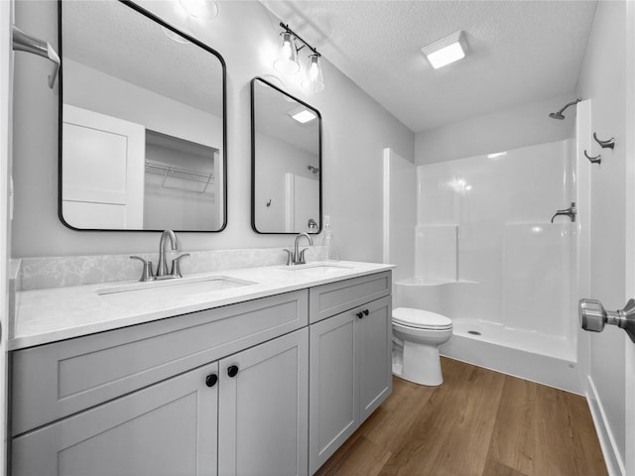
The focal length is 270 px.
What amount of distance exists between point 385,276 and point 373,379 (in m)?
0.58

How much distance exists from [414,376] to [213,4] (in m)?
2.55

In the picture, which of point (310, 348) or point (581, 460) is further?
point (581, 460)

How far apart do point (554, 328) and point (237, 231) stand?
112 inches

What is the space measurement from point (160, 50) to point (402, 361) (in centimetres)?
251

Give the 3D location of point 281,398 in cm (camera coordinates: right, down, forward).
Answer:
(-13, 57, 97)

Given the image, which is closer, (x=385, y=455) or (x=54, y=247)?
(x=54, y=247)

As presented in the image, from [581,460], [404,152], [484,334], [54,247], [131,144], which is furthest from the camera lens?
[404,152]

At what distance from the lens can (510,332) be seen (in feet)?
8.46

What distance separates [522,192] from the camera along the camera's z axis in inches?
105

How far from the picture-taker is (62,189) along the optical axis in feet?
3.05

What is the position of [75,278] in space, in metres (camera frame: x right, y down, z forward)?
(-0.84, 0.14, 0.94)

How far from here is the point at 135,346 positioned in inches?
24.6

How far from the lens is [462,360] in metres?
2.37

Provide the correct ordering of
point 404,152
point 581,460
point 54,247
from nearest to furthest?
1. point 54,247
2. point 581,460
3. point 404,152

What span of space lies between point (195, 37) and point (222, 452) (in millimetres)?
1683

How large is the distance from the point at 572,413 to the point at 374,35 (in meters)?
2.69

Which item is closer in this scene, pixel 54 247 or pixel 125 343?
pixel 125 343

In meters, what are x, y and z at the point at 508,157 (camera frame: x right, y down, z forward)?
(1.93, -0.82, 2.72)

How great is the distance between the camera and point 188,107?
1.27 m

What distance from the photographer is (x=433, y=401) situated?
1780mm

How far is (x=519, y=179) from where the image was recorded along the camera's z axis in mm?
2672

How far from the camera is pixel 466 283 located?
2.92m
